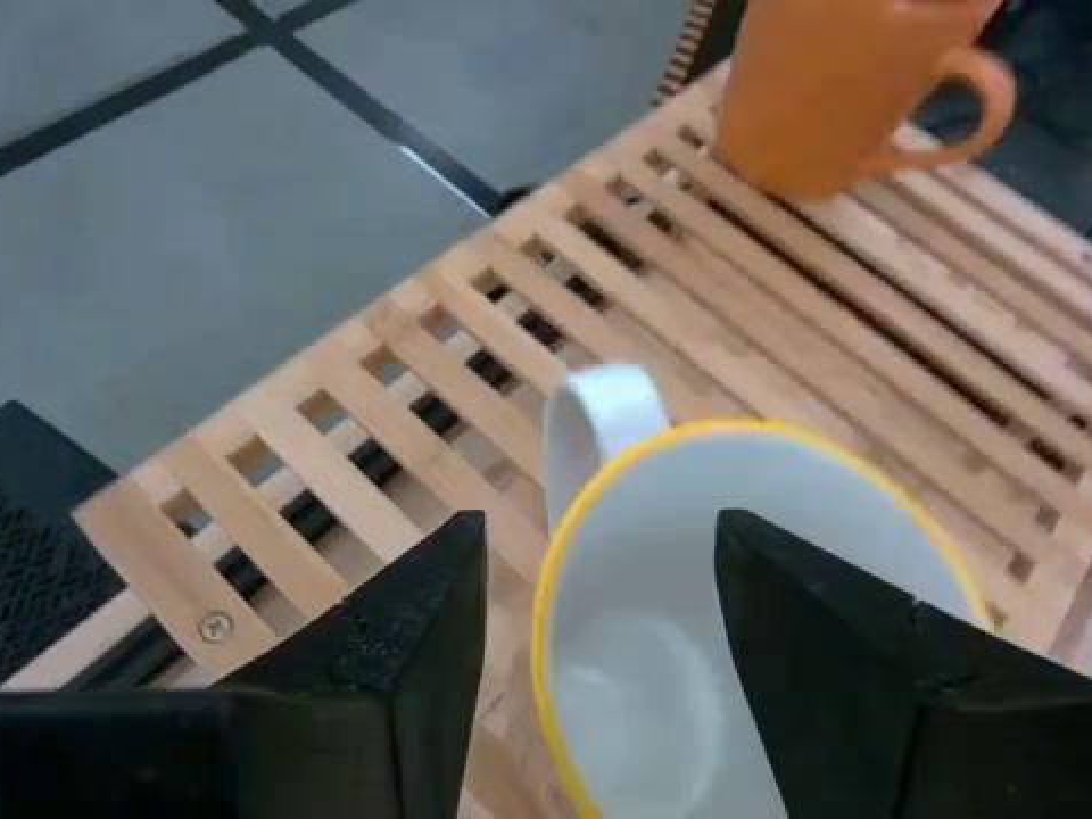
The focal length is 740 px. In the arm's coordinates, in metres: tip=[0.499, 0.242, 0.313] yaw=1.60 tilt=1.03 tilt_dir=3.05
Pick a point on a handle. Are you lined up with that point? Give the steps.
Handle: pixel (972, 67)
Going straight down, the gripper lands at: (492, 761)
Offset right in the picture ≈ 0.153 m
Offset up in the picture ≈ 0.212 m
Picture right, in the arm's axes = (cos(yaw), sin(yaw)) = (cos(1.60), sin(1.60)) = (-0.029, 1.000)
Picture up, in the arm's axes = (-sin(yaw), cos(yaw)) = (-1.000, -0.029)
Move = offset right × picture right + offset up × picture up = 0.153 × (-0.029, 1.000) + 0.212 × (-1.000, -0.029) = (-0.216, 0.147) m
Target = tip + move = (0.499, 0.242) + (-0.216, 0.147) = (0.283, 0.389) m
Length of the move = √((-0.216)² + 0.147²) = 0.261 m
Lined up (within 0.02 m)? 0.261 ≥ 0.02, so no
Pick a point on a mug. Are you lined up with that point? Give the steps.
Mug: pixel (840, 60)
Going straight down, the gripper lands at: (492, 761)
Offset right in the picture ≈ 0.110 m
Offset up in the picture ≈ 0.222 m
Picture right, in the arm's axes = (cos(yaw), sin(yaw)) = (cos(1.60), sin(1.60)) = (-0.029, 1.000)
Picture up, in the arm's axes = (-sin(yaw), cos(yaw)) = (-1.000, -0.029)
Move = offset right × picture right + offset up × picture up = 0.110 × (-0.029, 1.000) + 0.222 × (-1.000, -0.029) = (-0.225, 0.104) m
Target = tip + move = (0.499, 0.242) + (-0.225, 0.104) = (0.274, 0.346) m
Length of the move = √((-0.225)² + 0.104²) = 0.248 m
Lined up (within 0.02 m)? 0.248 ≥ 0.02, so no
